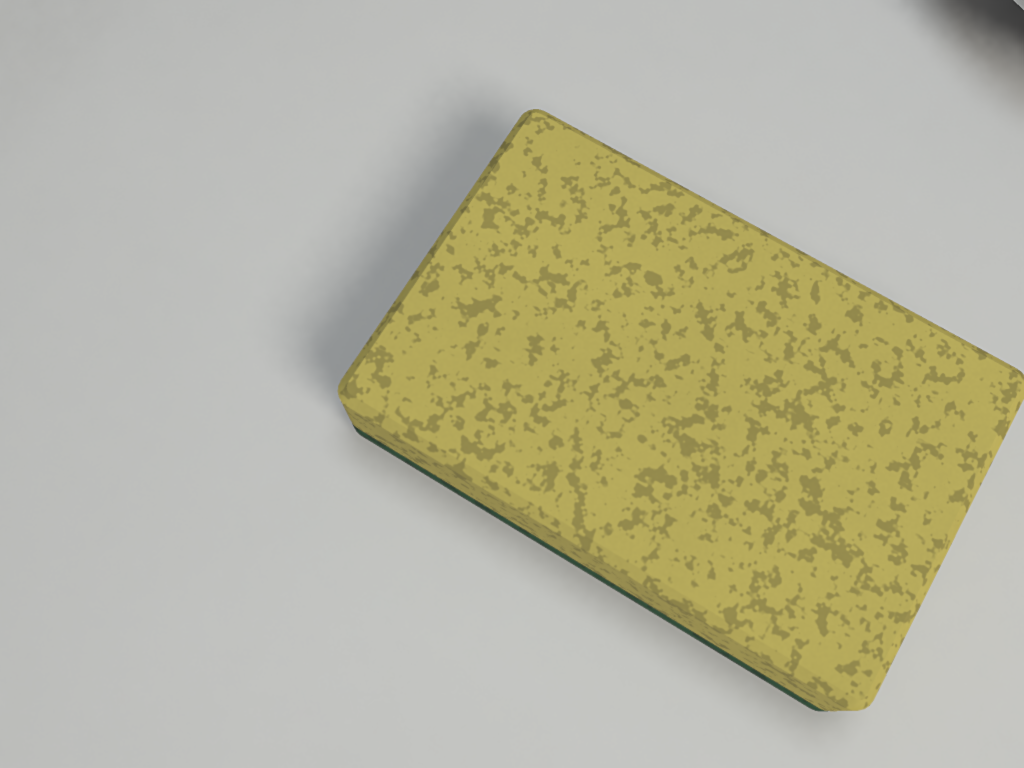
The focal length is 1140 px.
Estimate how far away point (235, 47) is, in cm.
26.8
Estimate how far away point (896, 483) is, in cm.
21.2
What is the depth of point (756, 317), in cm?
22.1
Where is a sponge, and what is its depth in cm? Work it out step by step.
Location: (686, 410)
Endpoints: (418, 268), (944, 555)
Apparent size = √((944 - 418)² + (555 - 268)²) = 599 px
Actual size ≈ 11.3 cm
Distance = focal length · actual size / apparent size = 1140 · 11.3 / 599 = 21.5 cm
